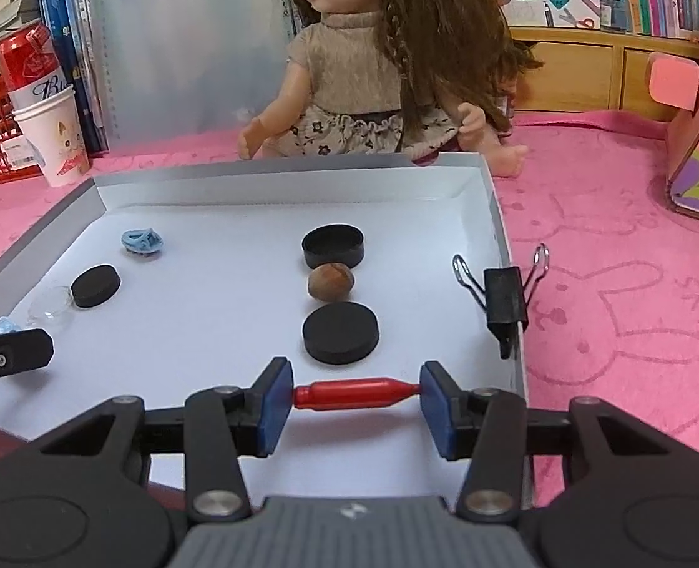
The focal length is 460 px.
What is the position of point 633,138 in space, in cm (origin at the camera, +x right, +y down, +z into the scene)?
(26.3, -13.1, 35.7)

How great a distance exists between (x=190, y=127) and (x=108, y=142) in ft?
0.34

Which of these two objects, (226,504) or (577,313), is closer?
(226,504)

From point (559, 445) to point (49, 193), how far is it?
51.8 centimetres

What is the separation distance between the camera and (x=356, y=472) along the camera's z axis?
156 mm

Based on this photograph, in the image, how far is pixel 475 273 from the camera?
0.23 meters

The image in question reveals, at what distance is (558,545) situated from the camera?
0.05 metres

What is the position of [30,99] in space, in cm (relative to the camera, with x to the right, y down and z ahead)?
(-32.6, -18.2, 36.5)

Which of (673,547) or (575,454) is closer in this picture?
(673,547)

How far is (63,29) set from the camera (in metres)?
0.39

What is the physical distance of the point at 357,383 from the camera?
158 mm

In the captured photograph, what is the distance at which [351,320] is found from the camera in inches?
8.11

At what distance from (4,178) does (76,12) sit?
257 mm

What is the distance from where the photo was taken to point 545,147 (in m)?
0.35

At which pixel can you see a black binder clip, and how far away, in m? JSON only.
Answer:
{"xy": [507, 298], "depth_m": 0.170}

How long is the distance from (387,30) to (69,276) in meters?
0.28

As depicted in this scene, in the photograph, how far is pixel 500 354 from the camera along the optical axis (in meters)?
0.17
